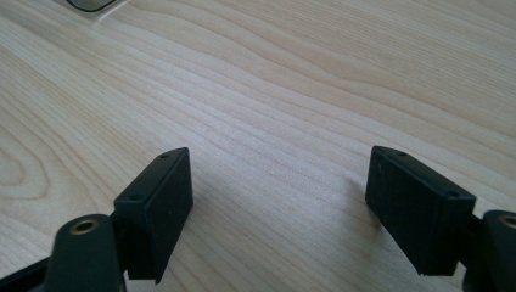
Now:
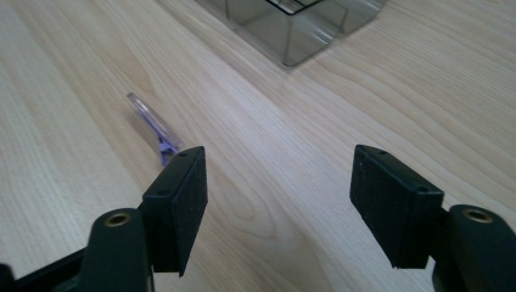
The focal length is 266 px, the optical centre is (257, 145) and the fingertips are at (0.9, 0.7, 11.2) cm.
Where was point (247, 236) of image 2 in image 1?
[10, 202]
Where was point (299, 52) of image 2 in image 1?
out of view
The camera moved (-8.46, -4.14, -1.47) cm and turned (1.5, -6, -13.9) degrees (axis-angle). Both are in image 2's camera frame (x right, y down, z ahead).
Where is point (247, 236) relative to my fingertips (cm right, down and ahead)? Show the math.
Match in image 1: (10, 202)
Lens distortion: small
With the camera's turn undone = (10, 202) rotated by (-1.5, 6, 13.9) degrees = (50, 151)
Shift in x = 50 - 247 = -197 px
Pixels from centre = 50 - 257 = -207 px
Depth = (focal length * move right - pixels from centre * move ahead) / shift = (266 * (-8.46) - (-207) * (-1.47)) / (-197) = (-2250.36 - 304.29) / (-197) = -2554.65 / (-197) = 13.0 cm
Right of the camera = (x - centre x) * depth / focal length = (247 - 257) * 13.0 / 266 = -0.5 cm
Down from the camera = (y - centre y) * depth / focal length = (236 - 145) * 13.0 / 266 = 4.4 cm
From the fingertips = (right, down, depth) - fingertips = (-0.5, 4.4, 13.0) - (0.9, 0.7, 11.2) = (-1.4, 3.7, 1.8) cm
Between the fingers? no
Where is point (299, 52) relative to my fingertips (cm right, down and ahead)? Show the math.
Match in image 1: out of view, so can't triangulate
Depth by eye: about 17.9 cm
Right of the camera = (x - centre x) * depth / focal length = (299 - 257) * 17.9 / 266 = 2.8 cm
Down from the camera = (y - centre y) * depth / focal length = (52 - 145) * 17.9 / 266 = -6.3 cm
From the fingertips = (right, down, depth) - fingertips = (2.8, -6.3, 17.9) - (0.9, 0.7, 11.2) = (1.9, -7.0, 6.7) cm
Between the fingers? no
